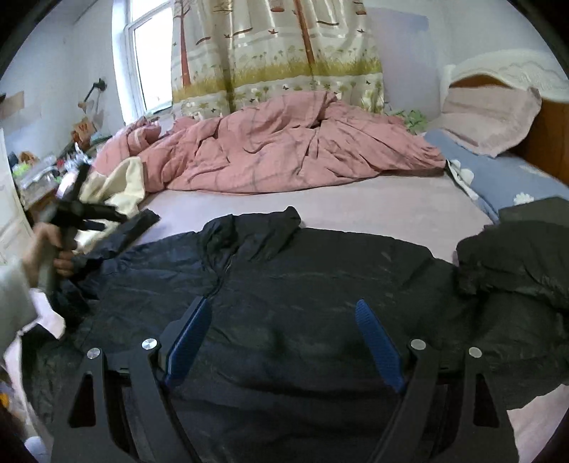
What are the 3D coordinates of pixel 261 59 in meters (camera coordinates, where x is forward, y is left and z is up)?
(0.815, 0.108, 0.904)

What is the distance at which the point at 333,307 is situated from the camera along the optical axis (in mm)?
201

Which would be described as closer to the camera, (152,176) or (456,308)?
(456,308)

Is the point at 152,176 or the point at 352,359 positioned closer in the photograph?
the point at 352,359

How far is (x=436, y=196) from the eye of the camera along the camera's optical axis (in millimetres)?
380

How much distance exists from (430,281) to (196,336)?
0.762 ft

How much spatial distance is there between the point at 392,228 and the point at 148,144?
830 mm

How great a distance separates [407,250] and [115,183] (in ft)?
2.595

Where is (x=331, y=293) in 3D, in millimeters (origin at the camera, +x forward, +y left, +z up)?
(215, -50, -55)

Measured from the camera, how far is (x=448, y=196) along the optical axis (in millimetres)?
372

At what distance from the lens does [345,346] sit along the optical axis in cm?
16.6

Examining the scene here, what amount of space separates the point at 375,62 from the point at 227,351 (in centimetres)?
134.2

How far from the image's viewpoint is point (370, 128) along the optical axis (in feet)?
1.491

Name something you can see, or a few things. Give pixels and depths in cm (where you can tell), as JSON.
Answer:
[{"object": "pink pillow", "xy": [491, 118]}, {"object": "rumpled pink duvet", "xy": [285, 150], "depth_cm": 50.2}, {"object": "wooden headboard", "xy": [548, 142]}, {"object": "bed", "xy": [373, 210], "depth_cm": 37.5}, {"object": "curtain", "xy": [274, 53], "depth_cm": 77.6}, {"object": "cluttered tabletop", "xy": [43, 171]}]

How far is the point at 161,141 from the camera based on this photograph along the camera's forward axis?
0.643m

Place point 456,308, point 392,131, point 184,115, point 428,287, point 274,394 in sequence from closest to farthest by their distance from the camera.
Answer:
point 274,394 < point 456,308 < point 428,287 < point 392,131 < point 184,115

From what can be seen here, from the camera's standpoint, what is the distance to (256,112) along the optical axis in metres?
0.628

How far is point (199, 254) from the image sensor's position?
0.309 m
